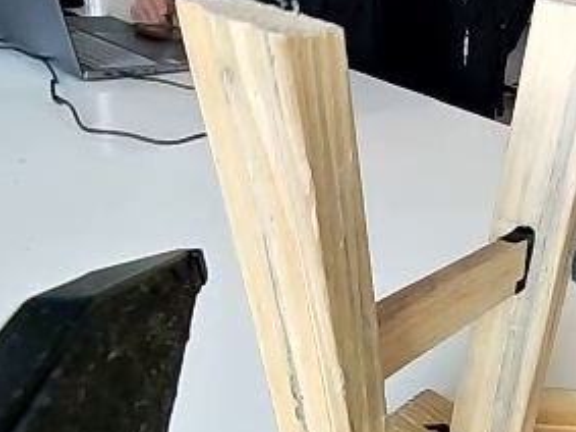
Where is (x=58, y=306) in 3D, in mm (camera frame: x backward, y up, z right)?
(-72, -10, -25)

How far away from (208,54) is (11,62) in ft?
2.834

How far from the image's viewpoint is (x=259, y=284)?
0.552ft

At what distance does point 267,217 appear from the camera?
0.495 feet

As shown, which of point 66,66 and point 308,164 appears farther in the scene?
point 66,66

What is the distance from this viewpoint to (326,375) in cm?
16.2

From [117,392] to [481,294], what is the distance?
0.568ft

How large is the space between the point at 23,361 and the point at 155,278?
0.084 feet

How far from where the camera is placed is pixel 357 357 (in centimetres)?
16.3

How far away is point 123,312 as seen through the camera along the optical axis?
77mm

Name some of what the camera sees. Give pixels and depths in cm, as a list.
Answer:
- standing legs [304,390]: 17.2 cm

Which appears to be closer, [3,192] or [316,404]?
[316,404]

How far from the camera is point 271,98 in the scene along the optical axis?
0.131 meters

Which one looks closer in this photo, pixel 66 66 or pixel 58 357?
pixel 58 357

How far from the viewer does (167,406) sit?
0.091m

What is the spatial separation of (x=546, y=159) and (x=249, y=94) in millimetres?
147

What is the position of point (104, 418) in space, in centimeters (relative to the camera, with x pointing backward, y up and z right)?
(-7.1, -2.3, -2.0)

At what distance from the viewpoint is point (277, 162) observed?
13.9 cm
